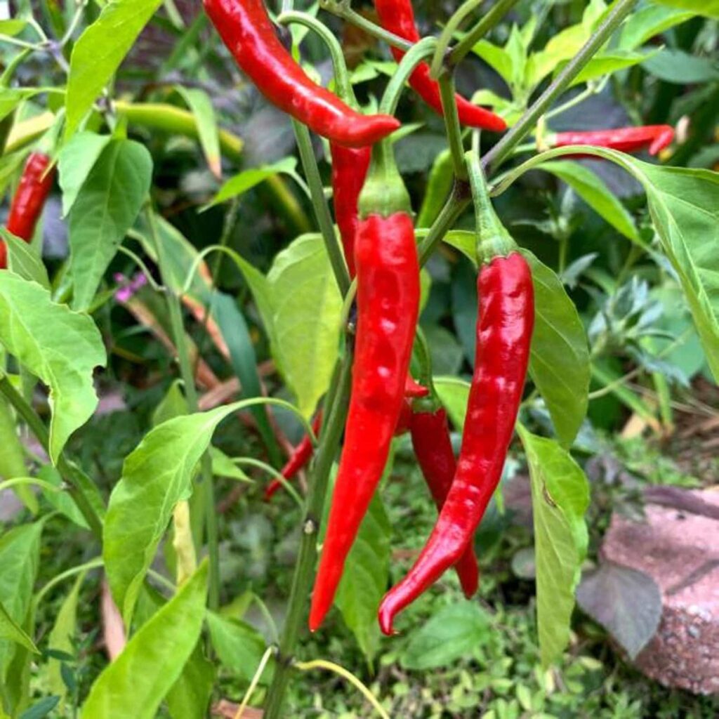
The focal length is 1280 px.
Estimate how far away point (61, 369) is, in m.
0.345
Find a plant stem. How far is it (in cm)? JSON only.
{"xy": [193, 406], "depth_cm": 47.2}
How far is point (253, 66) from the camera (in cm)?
33.8
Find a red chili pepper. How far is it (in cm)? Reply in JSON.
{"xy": [483, 401], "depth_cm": 34.7}
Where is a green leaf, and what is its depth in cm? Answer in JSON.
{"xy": [556, 536], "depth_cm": 38.3}
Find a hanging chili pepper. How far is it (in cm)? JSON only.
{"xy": [373, 361], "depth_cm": 33.1}
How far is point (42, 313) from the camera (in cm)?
35.0
